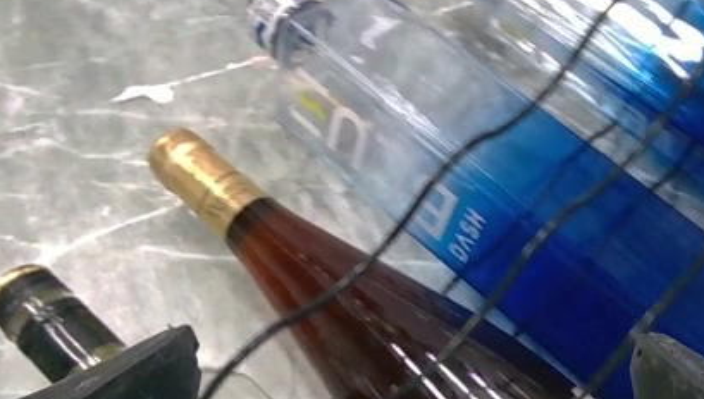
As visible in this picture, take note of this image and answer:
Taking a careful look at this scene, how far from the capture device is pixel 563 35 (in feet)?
1.12

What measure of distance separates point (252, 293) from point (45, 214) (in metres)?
0.12

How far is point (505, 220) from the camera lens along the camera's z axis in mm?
289

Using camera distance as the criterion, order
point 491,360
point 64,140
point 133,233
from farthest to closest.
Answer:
point 64,140 > point 133,233 > point 491,360

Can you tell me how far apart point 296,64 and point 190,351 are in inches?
7.85

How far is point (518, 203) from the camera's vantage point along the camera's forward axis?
11.40 inches

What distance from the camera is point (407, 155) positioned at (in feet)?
1.01

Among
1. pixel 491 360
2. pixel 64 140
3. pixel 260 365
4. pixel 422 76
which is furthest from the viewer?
pixel 64 140

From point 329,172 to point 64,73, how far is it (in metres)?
0.17

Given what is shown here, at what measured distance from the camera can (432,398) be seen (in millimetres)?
265

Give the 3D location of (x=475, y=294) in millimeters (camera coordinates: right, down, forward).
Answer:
(55, 42, 326)

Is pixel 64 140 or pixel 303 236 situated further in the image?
pixel 64 140

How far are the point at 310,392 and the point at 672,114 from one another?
204 millimetres

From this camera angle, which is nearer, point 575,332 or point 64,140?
point 575,332

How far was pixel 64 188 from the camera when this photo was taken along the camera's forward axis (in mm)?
413

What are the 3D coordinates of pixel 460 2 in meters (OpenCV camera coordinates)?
(0.065, -0.115, 0.443)

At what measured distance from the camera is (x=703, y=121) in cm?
30.9

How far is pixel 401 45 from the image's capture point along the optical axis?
33.0 centimetres

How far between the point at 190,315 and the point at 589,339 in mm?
191

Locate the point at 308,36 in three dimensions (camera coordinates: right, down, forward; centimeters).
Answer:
(-1.7, -6.8, 32.6)

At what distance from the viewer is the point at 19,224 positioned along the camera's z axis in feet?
1.33

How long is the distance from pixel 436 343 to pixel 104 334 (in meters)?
0.13

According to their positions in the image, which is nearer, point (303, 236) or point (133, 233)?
point (303, 236)
